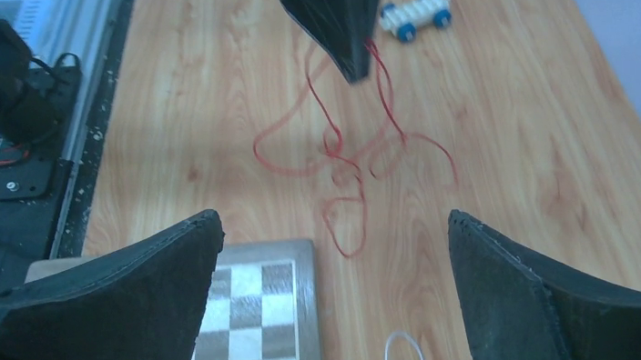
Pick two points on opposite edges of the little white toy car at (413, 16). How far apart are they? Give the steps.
Physical size ~ 10.7 cm
Edges: (384, 28), (449, 3)
Apparent size = sqrt((449 - 384)**2 + (28 - 3)**2) = 70 px
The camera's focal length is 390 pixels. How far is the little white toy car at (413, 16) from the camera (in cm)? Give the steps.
Distance = focal length * physical size / apparent size = 390 * 10.7 / 70 = 59.6 cm
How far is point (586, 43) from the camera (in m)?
0.58
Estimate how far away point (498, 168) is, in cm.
48.2
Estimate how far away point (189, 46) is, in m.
0.57
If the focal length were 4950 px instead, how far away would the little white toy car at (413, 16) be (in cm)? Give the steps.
Distance = focal length * physical size / apparent size = 4950 * 10.7 / 70 = 756.6 cm
